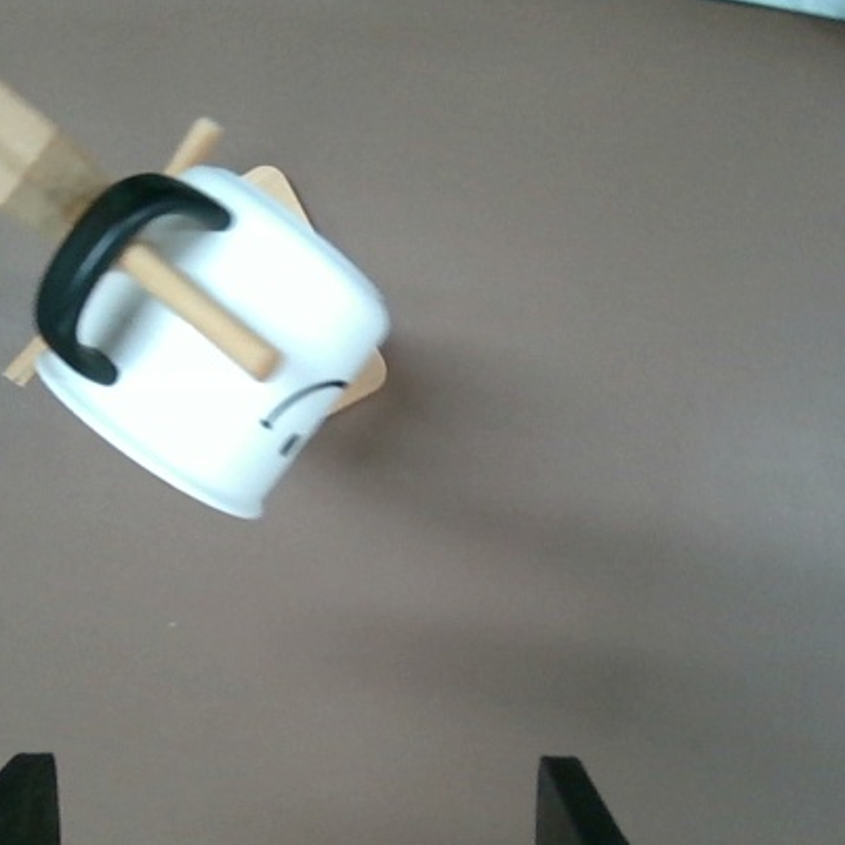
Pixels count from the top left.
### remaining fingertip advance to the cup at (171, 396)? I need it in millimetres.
93 millimetres

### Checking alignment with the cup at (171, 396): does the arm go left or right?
left

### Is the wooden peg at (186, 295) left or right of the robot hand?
left

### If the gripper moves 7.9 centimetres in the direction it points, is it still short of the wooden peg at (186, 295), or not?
nope

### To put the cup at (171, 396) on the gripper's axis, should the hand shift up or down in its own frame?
up

